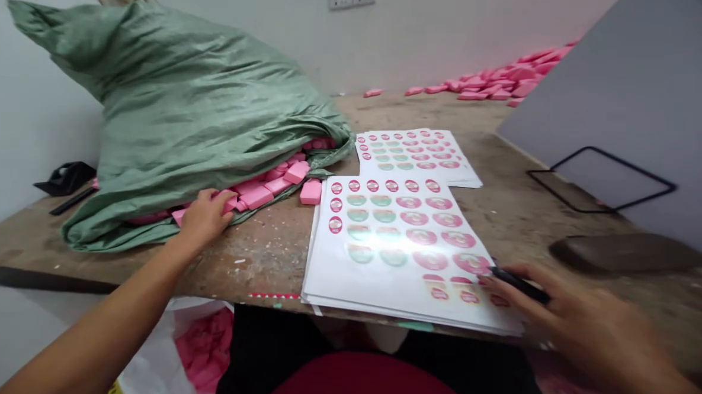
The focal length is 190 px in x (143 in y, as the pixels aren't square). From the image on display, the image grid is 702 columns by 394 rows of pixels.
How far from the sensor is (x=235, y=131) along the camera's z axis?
40.4 centimetres

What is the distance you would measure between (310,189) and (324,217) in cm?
10.1

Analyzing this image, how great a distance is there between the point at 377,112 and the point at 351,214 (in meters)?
0.710

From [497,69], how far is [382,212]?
1138mm

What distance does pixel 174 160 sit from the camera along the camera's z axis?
0.329 metres

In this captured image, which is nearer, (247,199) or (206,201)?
(206,201)

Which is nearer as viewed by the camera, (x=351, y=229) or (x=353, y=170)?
(x=351, y=229)

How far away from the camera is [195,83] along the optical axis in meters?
0.366

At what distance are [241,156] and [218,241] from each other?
23.5 centimetres

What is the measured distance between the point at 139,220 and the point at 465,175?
0.751 meters

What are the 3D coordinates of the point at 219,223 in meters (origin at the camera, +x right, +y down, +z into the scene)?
(-0.216, 0.060, 0.266)

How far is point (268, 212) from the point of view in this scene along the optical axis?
393 millimetres

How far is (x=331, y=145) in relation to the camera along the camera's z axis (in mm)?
524

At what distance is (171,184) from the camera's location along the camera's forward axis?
29.2 cm

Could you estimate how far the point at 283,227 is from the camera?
0.366 metres

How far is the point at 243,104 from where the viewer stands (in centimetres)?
42.6

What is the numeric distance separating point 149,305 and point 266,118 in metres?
0.528

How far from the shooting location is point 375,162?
0.553 metres

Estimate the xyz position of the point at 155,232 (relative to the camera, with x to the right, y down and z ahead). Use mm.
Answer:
(-390, 98, 287)

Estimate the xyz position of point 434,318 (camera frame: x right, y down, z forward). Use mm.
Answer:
(99, 203, 279)

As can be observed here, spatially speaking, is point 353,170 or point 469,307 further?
point 353,170
